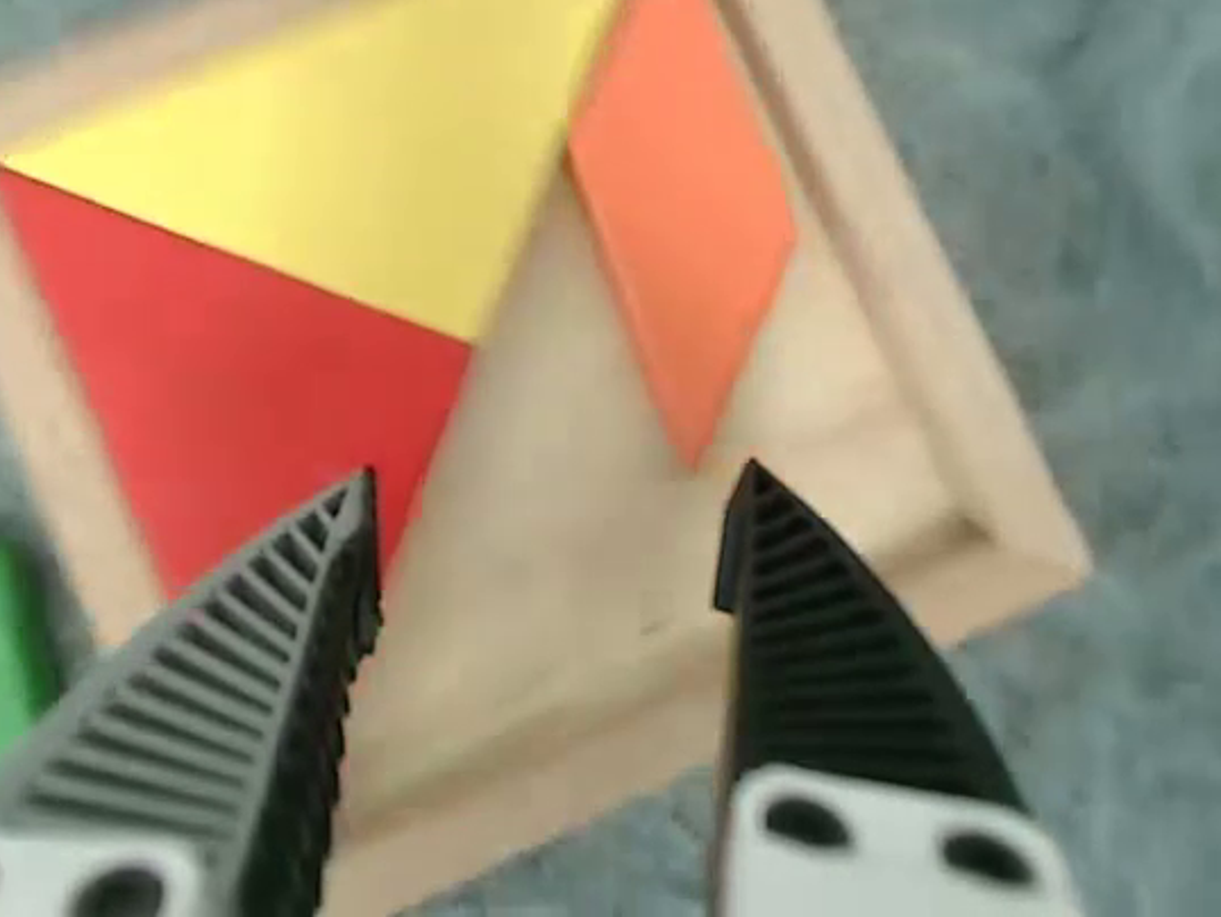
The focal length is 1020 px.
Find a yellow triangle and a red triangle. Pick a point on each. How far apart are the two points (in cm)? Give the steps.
Yellow triangle: at (366, 155), depth ≈ 14.0 cm
Red triangle: at (239, 384), depth ≈ 13.8 cm
Offset in the image plane ≈ 3.6 cm
Depth offset = 14.0 − 13.8 = 0.2 cm
Distance = √(offset in the image plane² + depth offset²) = √(3.6² + 0.2²) = 3.6 cm
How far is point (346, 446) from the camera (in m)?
0.14
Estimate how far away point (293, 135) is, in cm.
14.0
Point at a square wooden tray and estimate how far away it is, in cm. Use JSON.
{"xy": [543, 684], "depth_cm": 14.0}
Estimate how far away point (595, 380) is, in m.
0.14
